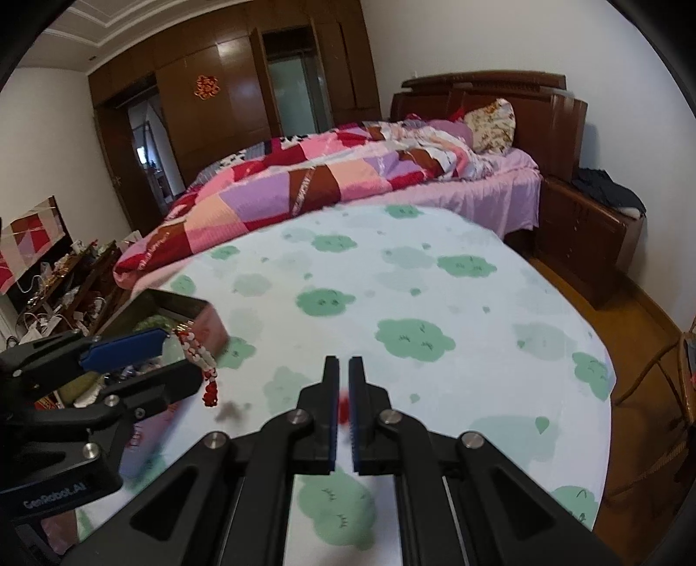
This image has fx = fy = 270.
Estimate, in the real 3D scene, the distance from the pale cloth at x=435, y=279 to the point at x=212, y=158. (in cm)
330.8

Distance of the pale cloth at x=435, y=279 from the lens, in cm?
27.8

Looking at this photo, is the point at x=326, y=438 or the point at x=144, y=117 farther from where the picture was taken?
point at x=144, y=117

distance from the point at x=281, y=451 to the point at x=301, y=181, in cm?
93.8

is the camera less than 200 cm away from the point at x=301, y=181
Yes.

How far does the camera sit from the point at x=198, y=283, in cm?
36.4

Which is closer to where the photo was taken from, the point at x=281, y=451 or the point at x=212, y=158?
point at x=281, y=451

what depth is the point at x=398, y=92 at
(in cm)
232.1

